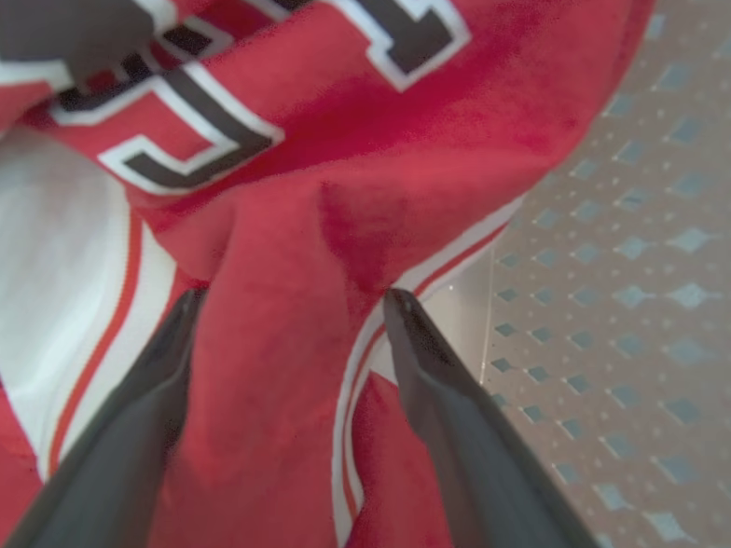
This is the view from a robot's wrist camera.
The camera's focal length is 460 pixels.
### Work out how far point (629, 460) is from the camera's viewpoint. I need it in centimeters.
10.4 cm

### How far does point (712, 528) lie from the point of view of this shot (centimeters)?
8.6 cm

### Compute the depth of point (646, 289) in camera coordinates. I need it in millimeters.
105 mm

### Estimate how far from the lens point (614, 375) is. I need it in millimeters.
111 mm

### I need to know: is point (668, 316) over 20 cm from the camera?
No

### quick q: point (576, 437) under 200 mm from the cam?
Yes

